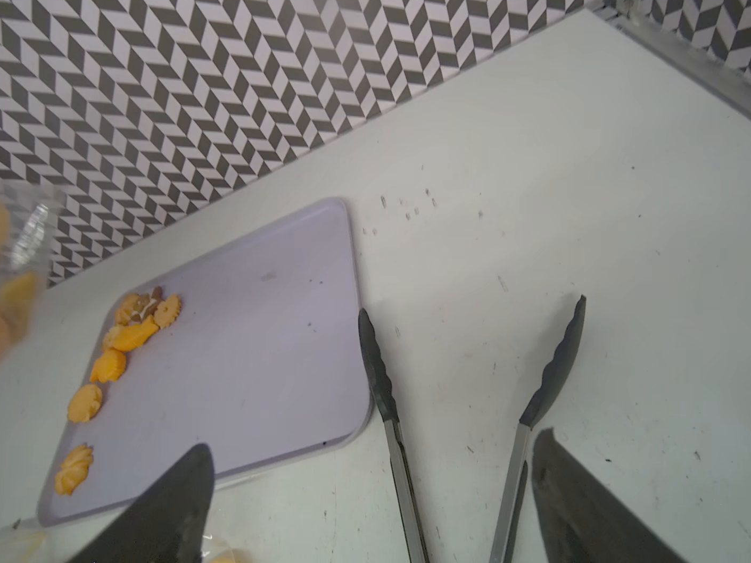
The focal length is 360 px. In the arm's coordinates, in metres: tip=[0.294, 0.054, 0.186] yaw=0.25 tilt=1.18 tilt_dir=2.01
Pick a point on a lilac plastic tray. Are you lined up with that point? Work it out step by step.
Lilac plastic tray: at (248, 380)
Where the gripper would land if it went straight down: (465, 516)
Offset right in the image ≈ -0.182 m
Offset up in the image ≈ 0.104 m
Image right, in the arm's axes = (cos(yaw), sin(yaw)) = (cos(0.25), sin(0.25)) = (0.969, 0.247)
Image up, in the arm's axes = (-sin(yaw), cos(yaw)) = (-0.247, 0.969)
Move = offset right × image right + offset up × image up = -0.182 × (0.969, 0.247) + 0.104 × (-0.247, 0.969) = (-0.202, 0.056) m
Target = tip + move = (0.294, 0.054) + (-0.202, 0.056) = (0.092, 0.110) m
Length of the move = √((-0.202)² + 0.056²) = 0.210 m
Lined up (within 0.02 m)? 0.210 ≥ 0.02, so no
